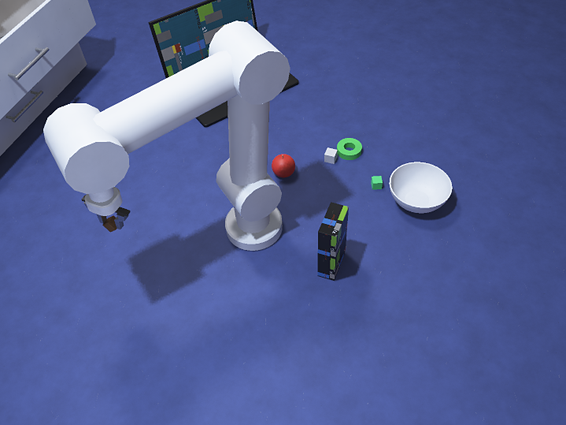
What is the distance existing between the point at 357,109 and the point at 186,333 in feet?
2.793

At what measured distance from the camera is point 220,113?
1.637 meters

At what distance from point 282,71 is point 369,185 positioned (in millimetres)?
542

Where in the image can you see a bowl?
(419, 187)

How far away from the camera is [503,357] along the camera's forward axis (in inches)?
43.98

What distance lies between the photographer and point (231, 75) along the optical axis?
0.959 metres

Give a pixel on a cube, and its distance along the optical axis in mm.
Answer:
(331,155), 1476 mm

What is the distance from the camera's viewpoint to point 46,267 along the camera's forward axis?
131.9cm

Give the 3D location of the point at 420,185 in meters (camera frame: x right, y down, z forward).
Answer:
(0.364, -0.071, 1.418)

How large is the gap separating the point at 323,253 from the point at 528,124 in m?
0.804

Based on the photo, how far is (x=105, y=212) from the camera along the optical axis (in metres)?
1.013

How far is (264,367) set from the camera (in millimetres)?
1129

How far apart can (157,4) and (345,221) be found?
1359 millimetres

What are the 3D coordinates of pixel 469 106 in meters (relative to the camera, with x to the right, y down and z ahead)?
(0.562, -0.318, 1.621)

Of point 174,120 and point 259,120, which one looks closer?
point 174,120

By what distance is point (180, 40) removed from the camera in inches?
65.60

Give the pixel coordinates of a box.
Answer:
[332, 240]

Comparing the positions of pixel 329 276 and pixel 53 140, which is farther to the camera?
pixel 329 276

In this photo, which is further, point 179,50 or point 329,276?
point 179,50

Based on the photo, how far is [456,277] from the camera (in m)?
1.245
